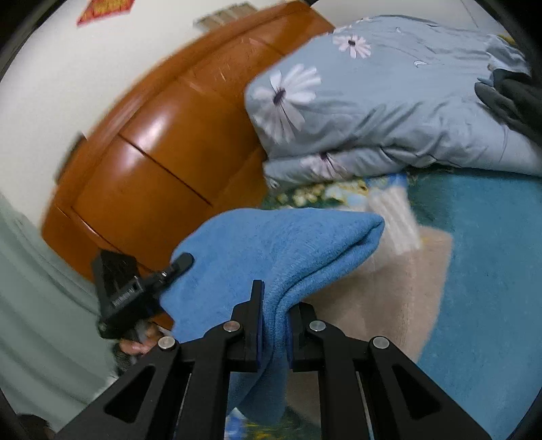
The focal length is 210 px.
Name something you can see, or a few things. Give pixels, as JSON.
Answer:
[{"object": "beige cloth", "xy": [383, 291]}]

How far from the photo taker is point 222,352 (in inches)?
2.43

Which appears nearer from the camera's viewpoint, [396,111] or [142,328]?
[142,328]

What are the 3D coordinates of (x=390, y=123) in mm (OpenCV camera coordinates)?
(214, -195, 286)

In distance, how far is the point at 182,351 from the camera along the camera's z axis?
0.064 meters

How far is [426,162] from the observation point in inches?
10.52

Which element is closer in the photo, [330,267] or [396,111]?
[330,267]

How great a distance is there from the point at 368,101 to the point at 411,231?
33.1 centimetres

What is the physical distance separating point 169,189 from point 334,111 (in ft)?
1.491

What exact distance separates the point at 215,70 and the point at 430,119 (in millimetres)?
661

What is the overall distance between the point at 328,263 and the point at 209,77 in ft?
2.397

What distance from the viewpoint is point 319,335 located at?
0.072 meters

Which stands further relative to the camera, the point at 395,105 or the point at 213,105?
the point at 213,105

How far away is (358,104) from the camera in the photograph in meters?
0.329

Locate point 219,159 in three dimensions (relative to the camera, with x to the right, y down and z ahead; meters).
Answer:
(-0.150, -0.215, 0.570)

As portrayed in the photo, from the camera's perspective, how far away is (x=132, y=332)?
8.18 inches

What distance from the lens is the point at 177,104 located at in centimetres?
50.2

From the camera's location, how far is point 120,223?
458mm
